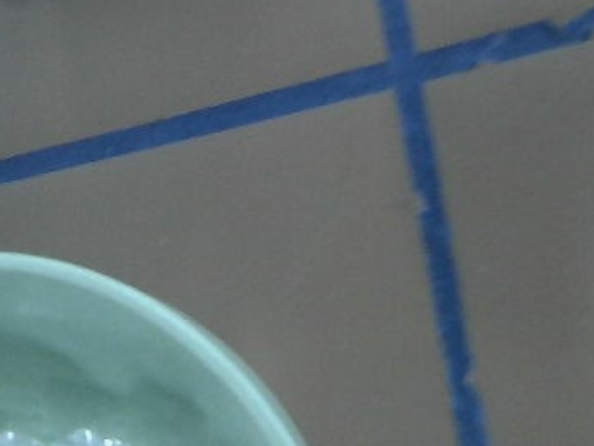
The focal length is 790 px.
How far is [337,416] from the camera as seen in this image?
27.9 centimetres

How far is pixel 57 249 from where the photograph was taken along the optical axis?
0.31 metres

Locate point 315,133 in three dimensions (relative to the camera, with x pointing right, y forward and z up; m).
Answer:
(0.007, 0.277, 0.032)

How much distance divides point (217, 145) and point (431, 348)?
10.4 centimetres

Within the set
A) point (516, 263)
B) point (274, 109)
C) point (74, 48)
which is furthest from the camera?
point (74, 48)

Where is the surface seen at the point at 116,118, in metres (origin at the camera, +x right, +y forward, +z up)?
(-0.069, 0.299, 0.040)

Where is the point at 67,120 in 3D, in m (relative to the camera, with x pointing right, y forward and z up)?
(-0.090, 0.304, 0.040)

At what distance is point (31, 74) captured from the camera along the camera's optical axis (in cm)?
30.8

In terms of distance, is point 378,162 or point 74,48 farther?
point 74,48

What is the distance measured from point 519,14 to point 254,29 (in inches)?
3.63

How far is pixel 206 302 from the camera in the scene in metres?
0.29

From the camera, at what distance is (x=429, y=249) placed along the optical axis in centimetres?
26.8

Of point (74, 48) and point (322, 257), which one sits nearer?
point (322, 257)

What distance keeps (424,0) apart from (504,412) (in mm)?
140

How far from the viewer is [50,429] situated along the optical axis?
0.22 meters

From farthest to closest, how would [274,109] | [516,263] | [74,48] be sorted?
[74,48] > [274,109] > [516,263]

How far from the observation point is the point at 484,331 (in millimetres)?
264

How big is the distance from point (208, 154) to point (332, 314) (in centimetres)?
7.4

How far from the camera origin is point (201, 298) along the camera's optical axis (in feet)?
0.95

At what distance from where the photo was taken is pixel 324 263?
0.28 metres

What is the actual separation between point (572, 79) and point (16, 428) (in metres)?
0.20

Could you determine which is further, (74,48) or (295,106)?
(74,48)

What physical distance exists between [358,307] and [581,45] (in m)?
0.11
